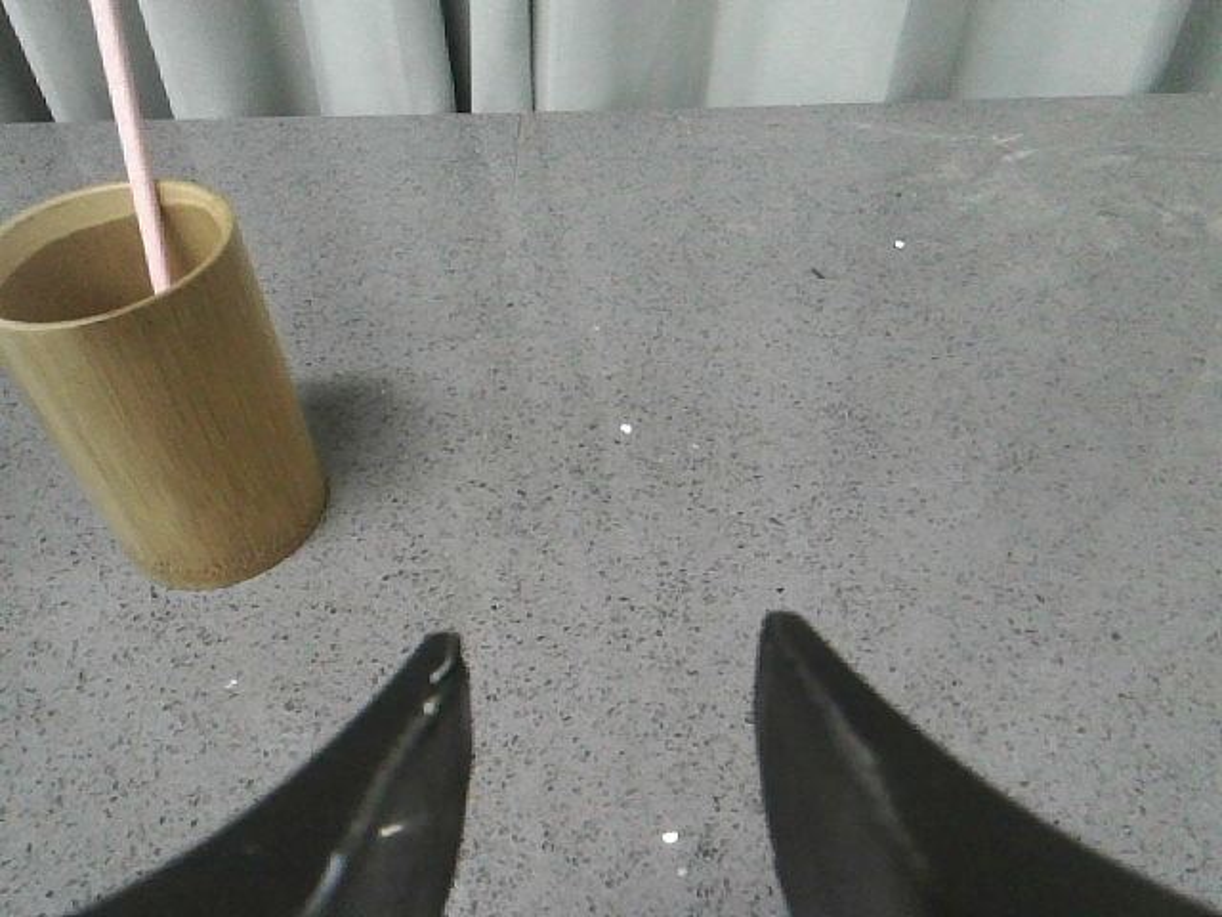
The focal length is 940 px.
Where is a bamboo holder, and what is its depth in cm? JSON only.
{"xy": [163, 396], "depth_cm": 29.0}
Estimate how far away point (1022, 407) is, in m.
0.42
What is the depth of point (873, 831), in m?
0.07
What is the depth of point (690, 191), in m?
0.55
